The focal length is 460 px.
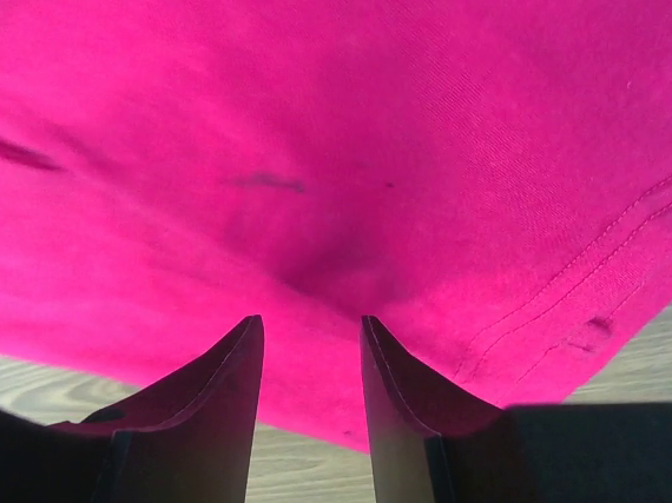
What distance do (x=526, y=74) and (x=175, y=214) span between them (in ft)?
0.37

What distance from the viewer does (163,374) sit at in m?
0.20

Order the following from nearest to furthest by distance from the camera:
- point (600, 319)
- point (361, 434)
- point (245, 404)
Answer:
1. point (245, 404)
2. point (600, 319)
3. point (361, 434)

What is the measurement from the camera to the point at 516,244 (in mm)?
150

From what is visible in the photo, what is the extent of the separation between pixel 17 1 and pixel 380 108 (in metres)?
0.10

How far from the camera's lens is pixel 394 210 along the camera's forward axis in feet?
0.48

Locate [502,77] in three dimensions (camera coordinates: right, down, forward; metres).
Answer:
(0.044, -0.046, 0.123)

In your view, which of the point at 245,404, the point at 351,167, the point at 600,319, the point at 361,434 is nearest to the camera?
the point at 245,404

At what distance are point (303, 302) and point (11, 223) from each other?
0.351 feet

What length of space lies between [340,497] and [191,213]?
0.19 m

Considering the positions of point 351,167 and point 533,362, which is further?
point 533,362

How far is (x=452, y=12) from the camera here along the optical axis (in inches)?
4.55

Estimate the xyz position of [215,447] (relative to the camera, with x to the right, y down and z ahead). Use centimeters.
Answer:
(-2.3, 3.7, 8.5)

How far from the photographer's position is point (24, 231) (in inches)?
6.36

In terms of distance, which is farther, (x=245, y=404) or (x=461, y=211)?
(x=461, y=211)

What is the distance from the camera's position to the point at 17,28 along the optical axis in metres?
0.12

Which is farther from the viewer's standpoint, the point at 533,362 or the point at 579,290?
the point at 533,362

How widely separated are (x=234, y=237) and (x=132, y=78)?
0.06m

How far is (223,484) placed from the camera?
9.1 centimetres

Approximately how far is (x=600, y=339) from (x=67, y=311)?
0.21 meters

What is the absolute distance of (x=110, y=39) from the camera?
123mm

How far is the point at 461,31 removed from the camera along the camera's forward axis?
0.12 m

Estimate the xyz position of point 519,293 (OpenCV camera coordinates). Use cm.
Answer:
(6.4, 1.5, 16.1)
